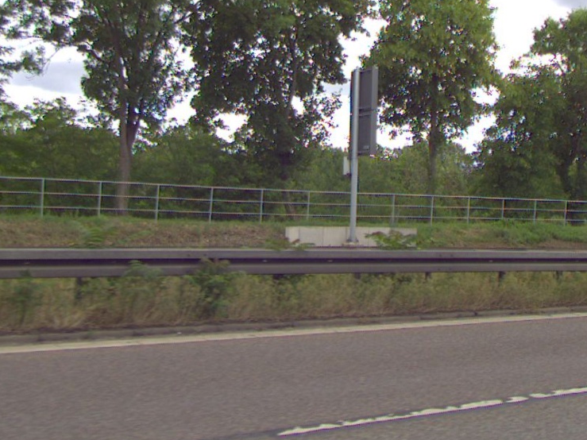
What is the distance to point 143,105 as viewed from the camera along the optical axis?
30244 millimetres

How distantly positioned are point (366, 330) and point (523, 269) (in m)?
4.30

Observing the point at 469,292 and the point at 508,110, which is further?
the point at 508,110

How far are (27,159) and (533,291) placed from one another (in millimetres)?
23895

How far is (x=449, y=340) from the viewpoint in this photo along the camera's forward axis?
28.3ft

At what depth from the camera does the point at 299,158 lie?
37.4 meters

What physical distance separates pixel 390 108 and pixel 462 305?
1209 inches

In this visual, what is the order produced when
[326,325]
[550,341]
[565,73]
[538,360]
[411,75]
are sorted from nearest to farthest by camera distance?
[538,360]
[550,341]
[326,325]
[411,75]
[565,73]

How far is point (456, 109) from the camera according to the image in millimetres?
39204

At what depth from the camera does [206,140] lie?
1476 inches

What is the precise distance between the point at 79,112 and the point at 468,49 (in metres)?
18.2

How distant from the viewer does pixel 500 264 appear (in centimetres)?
1217

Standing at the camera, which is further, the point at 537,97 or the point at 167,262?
the point at 537,97

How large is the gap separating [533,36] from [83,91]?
2652cm

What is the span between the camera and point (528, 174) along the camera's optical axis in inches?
1759

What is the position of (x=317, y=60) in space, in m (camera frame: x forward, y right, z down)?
(37.94, 1.16, -7.46)

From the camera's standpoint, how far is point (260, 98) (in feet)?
115

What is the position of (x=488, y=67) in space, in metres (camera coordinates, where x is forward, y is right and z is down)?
(39.21, 9.79, -7.33)

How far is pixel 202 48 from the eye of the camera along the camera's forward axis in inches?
1348

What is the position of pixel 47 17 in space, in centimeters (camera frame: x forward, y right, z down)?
(3125, -993, -782)

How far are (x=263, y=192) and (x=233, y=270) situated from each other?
25.3 meters

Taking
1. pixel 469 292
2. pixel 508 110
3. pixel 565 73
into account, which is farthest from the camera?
pixel 565 73
